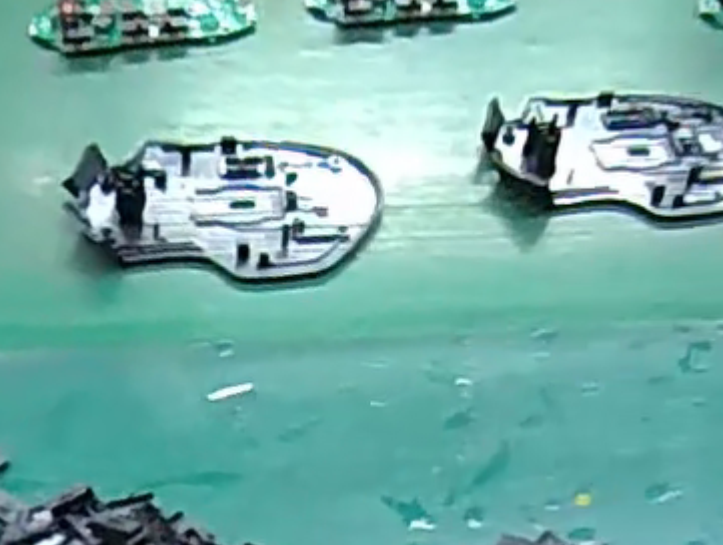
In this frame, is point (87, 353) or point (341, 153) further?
point (341, 153)

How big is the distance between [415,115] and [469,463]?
18.4cm

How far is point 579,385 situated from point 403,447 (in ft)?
0.214

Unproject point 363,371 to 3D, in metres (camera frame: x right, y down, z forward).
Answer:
(0.001, 0.034, 0.389)

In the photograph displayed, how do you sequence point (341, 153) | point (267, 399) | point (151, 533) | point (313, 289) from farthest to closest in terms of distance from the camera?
point (341, 153) > point (313, 289) > point (267, 399) > point (151, 533)

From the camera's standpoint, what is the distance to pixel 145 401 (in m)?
0.375

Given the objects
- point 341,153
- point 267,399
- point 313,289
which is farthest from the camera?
point 341,153

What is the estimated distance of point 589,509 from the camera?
35.7 cm

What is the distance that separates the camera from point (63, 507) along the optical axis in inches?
13.22

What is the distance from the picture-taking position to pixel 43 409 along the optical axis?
1.209ft

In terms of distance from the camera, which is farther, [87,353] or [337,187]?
[337,187]

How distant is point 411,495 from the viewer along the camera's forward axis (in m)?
0.357

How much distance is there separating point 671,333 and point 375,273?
0.355ft

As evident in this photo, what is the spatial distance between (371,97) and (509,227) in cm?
9.7

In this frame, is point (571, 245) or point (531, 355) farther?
point (571, 245)

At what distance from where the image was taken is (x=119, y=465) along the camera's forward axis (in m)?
0.355

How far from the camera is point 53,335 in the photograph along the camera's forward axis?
0.396m

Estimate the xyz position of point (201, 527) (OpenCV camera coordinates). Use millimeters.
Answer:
(-48, 76, 340)

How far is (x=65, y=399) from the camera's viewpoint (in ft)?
1.222

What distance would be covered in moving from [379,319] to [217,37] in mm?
181

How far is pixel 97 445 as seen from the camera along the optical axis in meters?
0.360

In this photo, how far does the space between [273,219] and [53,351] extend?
10.0 centimetres

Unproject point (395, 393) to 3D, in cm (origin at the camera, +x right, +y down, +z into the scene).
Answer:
(1.1, 4.0, 38.3)
